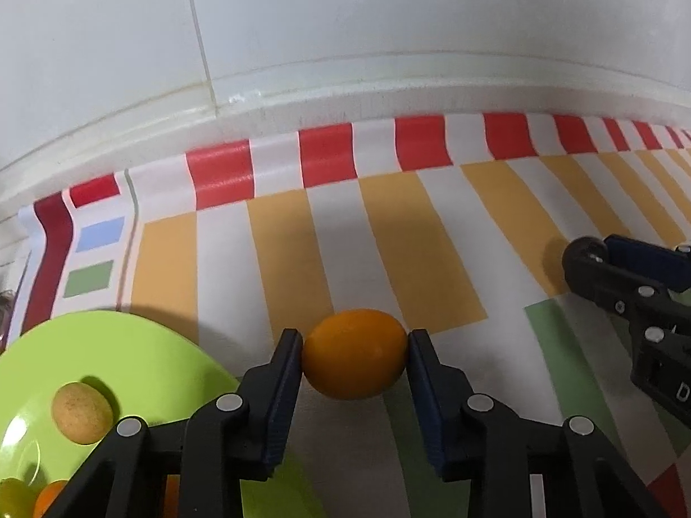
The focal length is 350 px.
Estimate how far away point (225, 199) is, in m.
0.202
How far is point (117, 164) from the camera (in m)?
0.185
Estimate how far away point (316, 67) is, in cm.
19.7
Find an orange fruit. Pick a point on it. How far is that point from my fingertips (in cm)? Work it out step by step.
Where the fingertips would meet: at (353, 340), depth: about 13.1 cm
Orange fruit: at (353, 357), depth: about 10.0 cm
Forward = object depth - fingertip depth = 10.0 - 13.1 = -3.1 cm
Right of the fingertips: about 0.0 cm
Down from the fingertips: about -0.3 cm
Straight-line distance = sqrt(forward^2 + right^2 + down^2) = sqrt((-3.1)^2 + 0.0^2 + (-0.3)^2) = 3.1 cm
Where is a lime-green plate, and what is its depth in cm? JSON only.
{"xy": [159, 377], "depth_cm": 11.6}
